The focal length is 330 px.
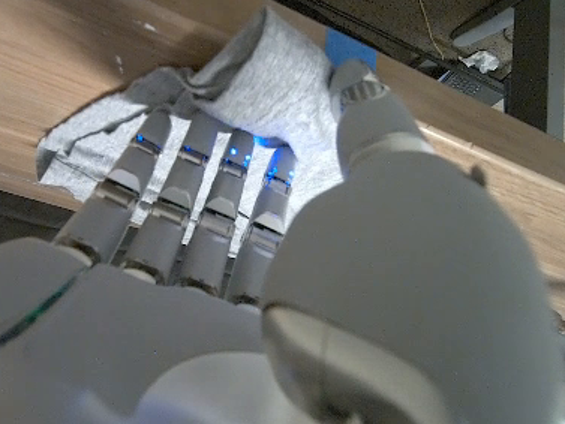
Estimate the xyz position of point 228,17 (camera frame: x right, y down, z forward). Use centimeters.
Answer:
(-2.0, -6.6, 11.9)

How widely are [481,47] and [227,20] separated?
1183 millimetres

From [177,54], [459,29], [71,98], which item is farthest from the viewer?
[459,29]

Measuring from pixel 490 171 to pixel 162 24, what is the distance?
0.168m

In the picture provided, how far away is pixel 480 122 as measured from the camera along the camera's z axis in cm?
17.1

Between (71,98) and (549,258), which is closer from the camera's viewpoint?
(71,98)

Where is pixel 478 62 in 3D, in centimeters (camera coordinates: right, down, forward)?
(55.5, -40.6, 108.1)

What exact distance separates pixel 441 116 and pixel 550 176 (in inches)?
2.73

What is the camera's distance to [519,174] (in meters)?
0.185

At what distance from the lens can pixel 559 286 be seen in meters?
0.400

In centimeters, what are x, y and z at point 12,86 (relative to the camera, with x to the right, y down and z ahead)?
(-16.6, -7.2, 17.7)

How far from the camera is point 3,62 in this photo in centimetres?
15.3

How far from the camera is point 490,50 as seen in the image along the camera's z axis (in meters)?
1.087

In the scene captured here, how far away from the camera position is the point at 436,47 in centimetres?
111.3

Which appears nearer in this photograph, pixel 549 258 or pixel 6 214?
pixel 549 258

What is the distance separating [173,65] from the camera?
5.32 inches

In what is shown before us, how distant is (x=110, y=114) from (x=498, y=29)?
1.105m

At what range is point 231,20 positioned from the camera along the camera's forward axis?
0.119 meters

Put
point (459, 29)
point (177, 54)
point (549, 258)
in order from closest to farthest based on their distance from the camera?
1. point (177, 54)
2. point (549, 258)
3. point (459, 29)

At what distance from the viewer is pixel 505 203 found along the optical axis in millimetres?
221

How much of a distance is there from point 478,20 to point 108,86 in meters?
1.094

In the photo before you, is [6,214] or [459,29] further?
[459,29]

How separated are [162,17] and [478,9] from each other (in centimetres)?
112.8
